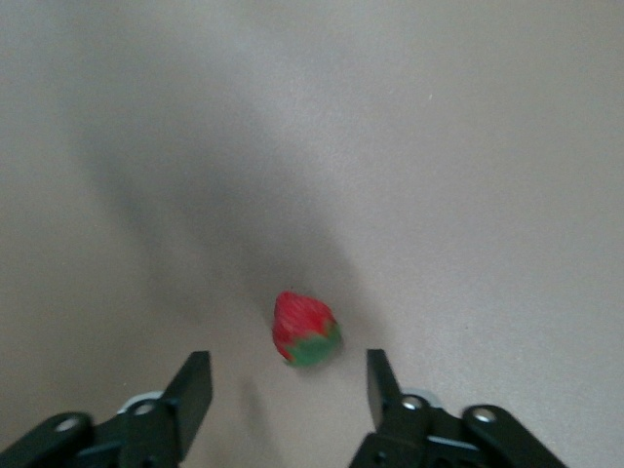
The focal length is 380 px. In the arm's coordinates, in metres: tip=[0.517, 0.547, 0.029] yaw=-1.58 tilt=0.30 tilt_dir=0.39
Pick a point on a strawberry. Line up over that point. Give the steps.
Strawberry: pixel (306, 331)
Going straight down, the gripper lands at: (293, 368)
Error right in the picture ≈ 0.008 m
Error up in the picture ≈ 0.017 m
Picture right, in the arm's axes = (cos(yaw), sin(yaw)) = (cos(-1.58), sin(-1.58)) = (-0.009, -1.000)
Picture up, in the arm's axes = (-sin(yaw), cos(yaw)) = (1.000, -0.009)
Move = error right × picture right + error up × picture up = 0.008 × (-0.009, -1.000) + 0.017 × (1.000, -0.009) = (0.017, -0.008) m
New position = tip + move = (0.517, 0.547) + (0.017, -0.008) = (0.534, 0.539) m
Length of the move = √(0.017² + (-0.008)²) = 0.019 m
Lined up before the move (within 0.02 m)? 0.019 < 0.02, so yes
